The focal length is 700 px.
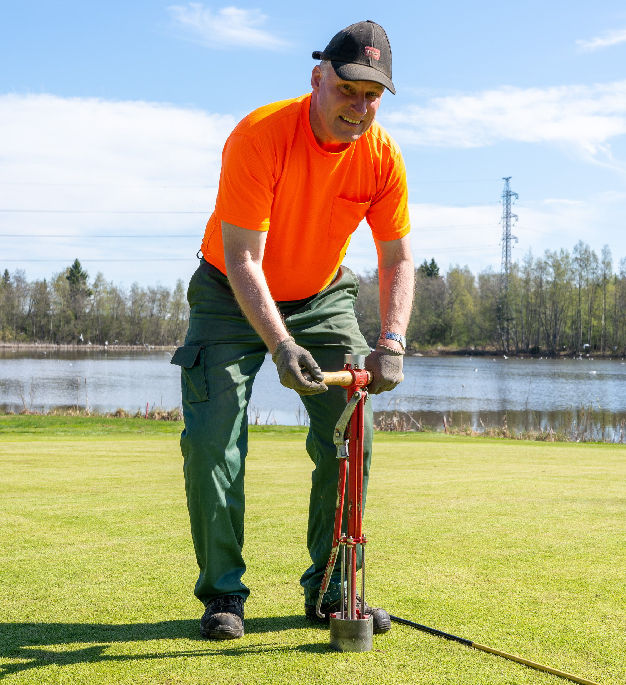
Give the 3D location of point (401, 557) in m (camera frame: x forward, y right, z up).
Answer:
(3.22, 0.41, -0.99)

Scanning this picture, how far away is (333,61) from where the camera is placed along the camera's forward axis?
2.58 metres

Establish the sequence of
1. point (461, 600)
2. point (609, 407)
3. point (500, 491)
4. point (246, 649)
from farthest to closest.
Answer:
point (609, 407) > point (500, 491) > point (461, 600) > point (246, 649)

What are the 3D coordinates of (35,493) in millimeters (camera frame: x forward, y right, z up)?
(4797, -1894, -1034)

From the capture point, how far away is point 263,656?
7.02ft

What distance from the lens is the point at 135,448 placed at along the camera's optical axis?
28.6ft

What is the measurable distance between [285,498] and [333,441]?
7.22ft

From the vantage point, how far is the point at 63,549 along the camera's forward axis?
130 inches

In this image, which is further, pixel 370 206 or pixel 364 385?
pixel 370 206

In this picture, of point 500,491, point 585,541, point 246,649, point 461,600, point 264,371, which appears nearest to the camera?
point 246,649

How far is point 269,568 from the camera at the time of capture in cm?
310

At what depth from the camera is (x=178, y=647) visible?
2225 mm

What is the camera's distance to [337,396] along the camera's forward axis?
2838 mm

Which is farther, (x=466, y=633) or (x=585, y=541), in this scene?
(x=585, y=541)

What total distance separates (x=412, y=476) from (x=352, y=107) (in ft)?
13.5

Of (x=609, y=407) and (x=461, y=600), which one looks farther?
(x=609, y=407)

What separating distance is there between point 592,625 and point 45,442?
27.1 ft

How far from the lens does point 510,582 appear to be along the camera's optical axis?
2826mm

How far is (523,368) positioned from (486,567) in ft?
178

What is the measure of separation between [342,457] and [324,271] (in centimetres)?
92

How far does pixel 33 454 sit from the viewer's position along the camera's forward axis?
24.4 ft

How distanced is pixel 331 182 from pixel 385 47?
537 mm

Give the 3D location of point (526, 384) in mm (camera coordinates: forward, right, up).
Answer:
(40125, 12212, -2379)
